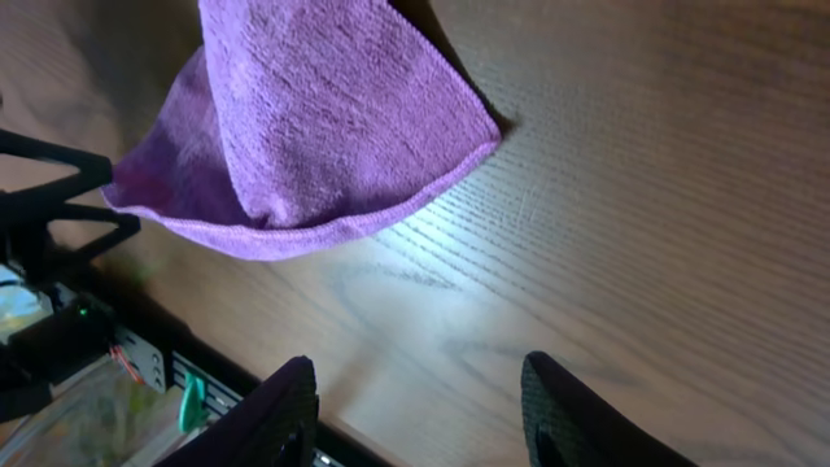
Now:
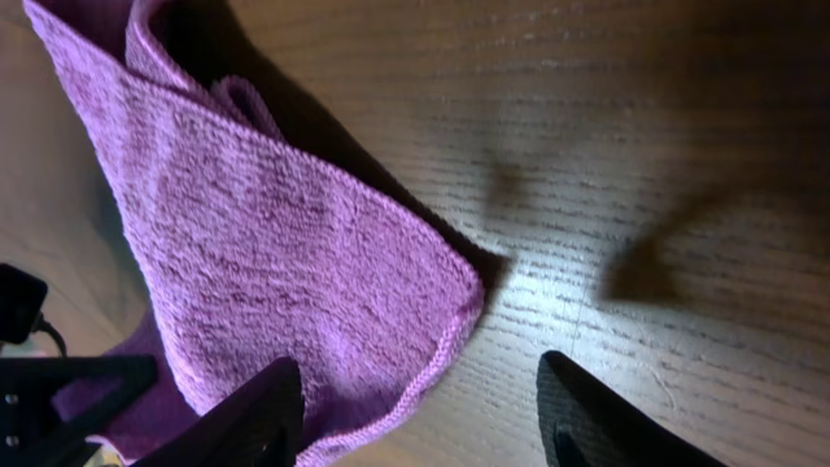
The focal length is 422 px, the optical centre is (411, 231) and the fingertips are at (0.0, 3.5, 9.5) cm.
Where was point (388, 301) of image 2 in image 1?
[427, 140]
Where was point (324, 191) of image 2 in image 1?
[416, 57]
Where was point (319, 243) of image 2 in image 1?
[394, 91]
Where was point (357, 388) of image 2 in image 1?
[369, 201]
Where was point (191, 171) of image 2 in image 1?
[325, 12]
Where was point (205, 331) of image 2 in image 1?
[290, 131]
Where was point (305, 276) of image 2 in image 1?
[371, 112]
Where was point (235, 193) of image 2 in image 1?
[356, 39]
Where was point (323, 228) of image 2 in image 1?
[402, 82]
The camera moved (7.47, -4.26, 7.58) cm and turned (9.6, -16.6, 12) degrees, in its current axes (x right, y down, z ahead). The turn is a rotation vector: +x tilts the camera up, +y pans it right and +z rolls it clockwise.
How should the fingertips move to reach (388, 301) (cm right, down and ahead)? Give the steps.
Match in image 1: (427, 140)
Lens distortion: small
Corrected for the turn = (427, 140) rotated by (-9.6, 16.6, -12) degrees = (539, 195)
Parallax in x = 539 - 388 = 151 px
Pixels from centre = 539 - 411 = 128 px
Depth = (focal length × move right - pixels from centre × move ahead) / parallax = (422 × 7.47 - 128 × 7.58) / 151 = (3152.34 - 970.24) / 151 = 2182.1 / 151 = 14.5 cm
Right of the camera = (x - centre x) × depth / focal length = (388 - 411) × 14.5 / 422 = -0.8 cm
Down from the camera = (y - centre y) × depth / focal length = (301 - 231) × 14.5 / 422 = 2.4 cm
From the fingertips = (right, down, depth) - fingertips = (-0.8, 2.4, 14.5) - (0.0, 3.5, 9.5) = (-0.8, -1.1, 5.0) cm
Would the fingertips close on that exact spot? no
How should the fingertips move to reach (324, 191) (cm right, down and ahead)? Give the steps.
Match in image 1: (416, 57)
Lens distortion: small
Corrected for the turn = (416, 57) rotated by (-9.6, 16.6, -12) degrees = (509, 121)
Parallax in x = 509 - 324 = 185 px
Pixels from centre = 509 - 411 = 98 px
Depth = (focal length × move right - pixels from centre × move ahead) / parallax = (422 × 7.47 - 98 × 7.58) / 185 = (3152.34 - 742.84) / 185 = 2409.5 / 185 = 13.0 cm
Right of the camera = (x - centre x) × depth / focal length = (324 - 411) × 13.0 / 422 = -2.7 cm
Down from the camera = (y - centre y) × depth / focal length = (191 - 231) × 13.0 / 422 = -1.2 cm
From the fingertips = (right, down, depth) - fingertips = (-2.7, -1.2, 13.0) - (0.0, 3.5, 9.5) = (-2.7, -4.7, 3.5) cm
Would the fingertips close on that exact spot? no
